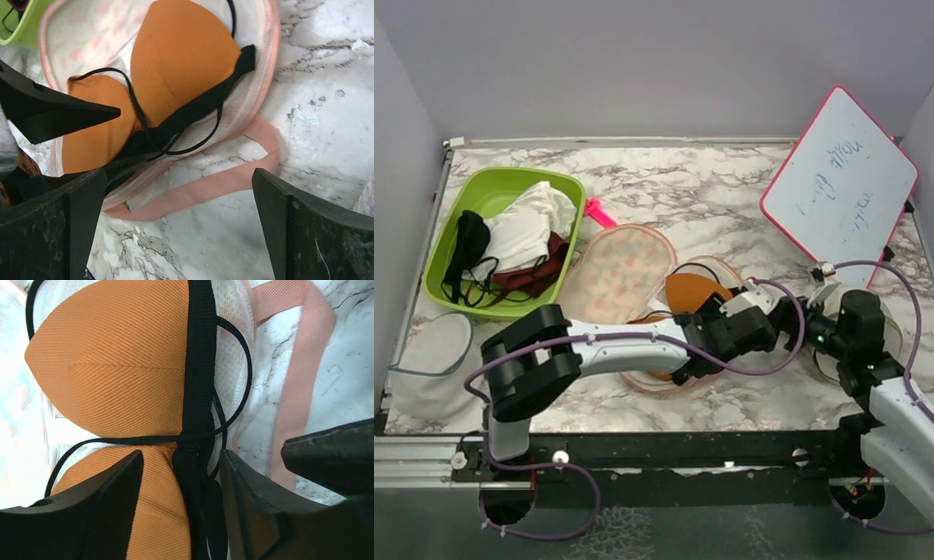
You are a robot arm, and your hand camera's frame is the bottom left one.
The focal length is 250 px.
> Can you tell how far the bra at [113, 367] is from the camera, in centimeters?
About 15.2 cm.
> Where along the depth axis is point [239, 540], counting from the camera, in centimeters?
Around 8.6 cm.
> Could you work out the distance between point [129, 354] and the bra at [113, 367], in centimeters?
Approximately 1.3 cm.
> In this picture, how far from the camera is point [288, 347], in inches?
About 6.5 in.
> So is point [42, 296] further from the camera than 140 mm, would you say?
yes
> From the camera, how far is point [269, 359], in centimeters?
Estimated at 17.1 cm.
